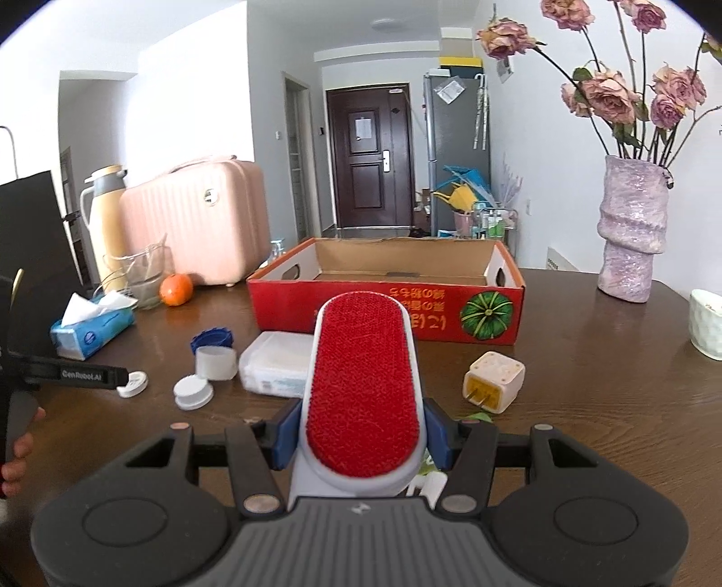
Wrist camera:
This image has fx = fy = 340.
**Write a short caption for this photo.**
A gripper works over a cluttered dark wooden table in a home.

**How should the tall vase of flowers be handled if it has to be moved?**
Hold the vase steadily around its body and keep it upright so the flowers don't tip it over.

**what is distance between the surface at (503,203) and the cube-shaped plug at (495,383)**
~91.4 inches

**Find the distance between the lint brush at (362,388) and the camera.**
~5.2 inches

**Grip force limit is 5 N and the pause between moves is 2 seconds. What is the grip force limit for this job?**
5 N

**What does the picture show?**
A dark gripper holds a white-rimmed object with a red fuzzy face above a table with a red box, a pink suitcase, an orange fruit and a vase of pink flowers.

